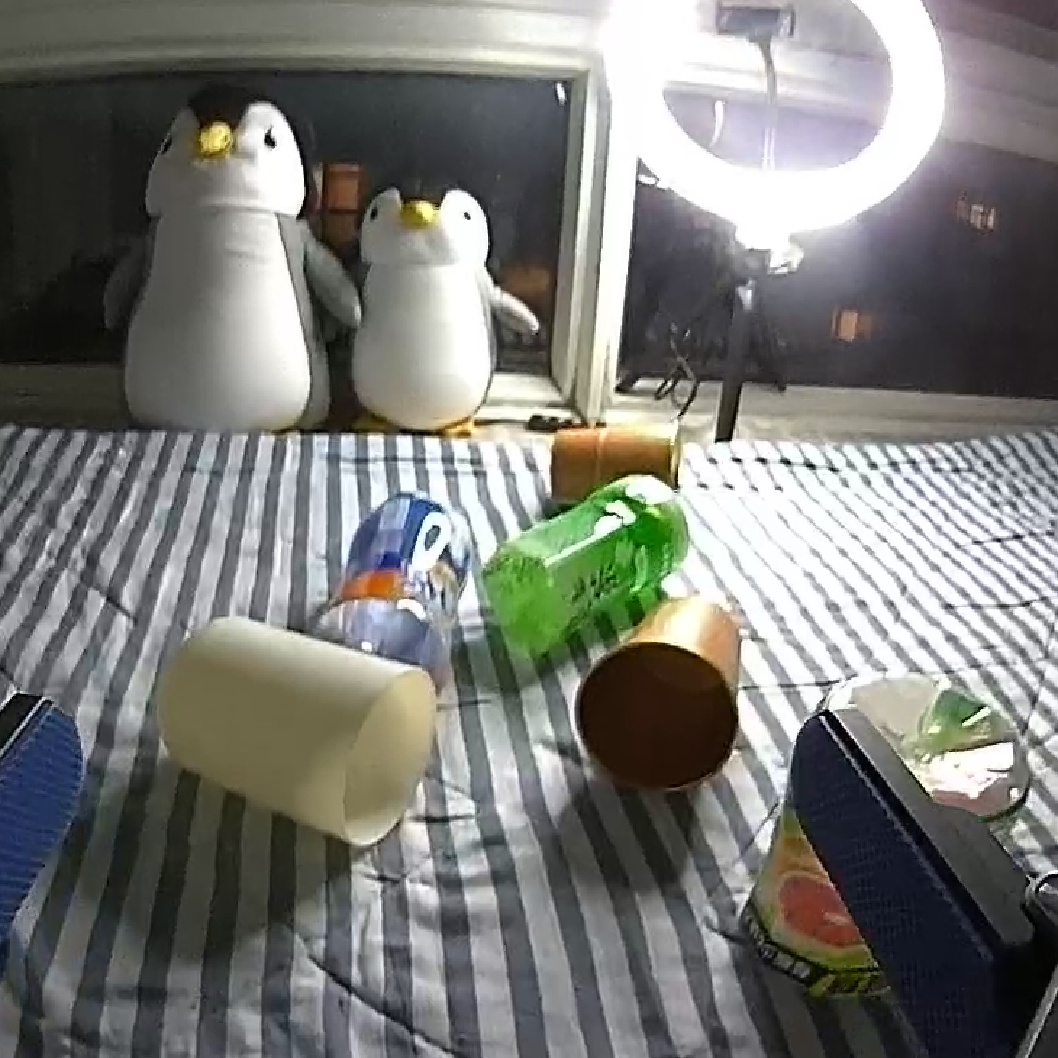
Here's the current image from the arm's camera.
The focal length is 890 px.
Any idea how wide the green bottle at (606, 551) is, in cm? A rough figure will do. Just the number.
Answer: 6
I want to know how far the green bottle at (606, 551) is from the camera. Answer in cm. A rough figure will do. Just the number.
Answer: 48
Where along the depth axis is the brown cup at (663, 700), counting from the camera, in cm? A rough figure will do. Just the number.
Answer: 38
